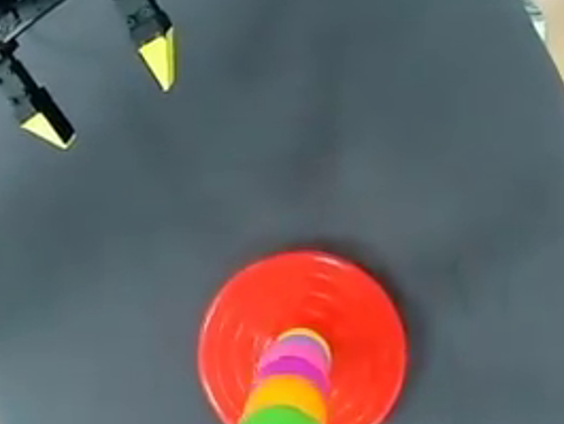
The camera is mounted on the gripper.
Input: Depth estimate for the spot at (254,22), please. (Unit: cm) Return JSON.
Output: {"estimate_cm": 42.7}
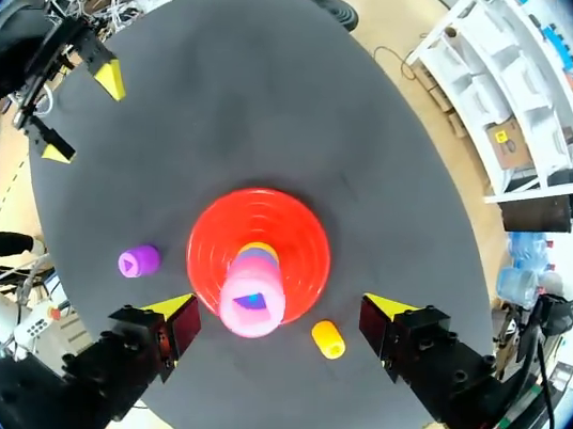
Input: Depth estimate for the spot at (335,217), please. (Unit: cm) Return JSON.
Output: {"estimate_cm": 27.9}
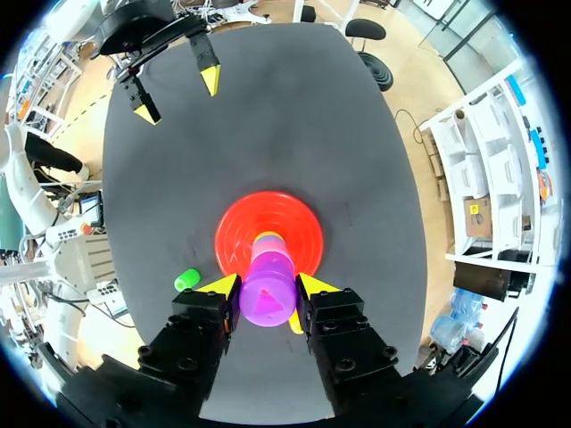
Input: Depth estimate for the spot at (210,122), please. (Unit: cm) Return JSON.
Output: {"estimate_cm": 30.8}
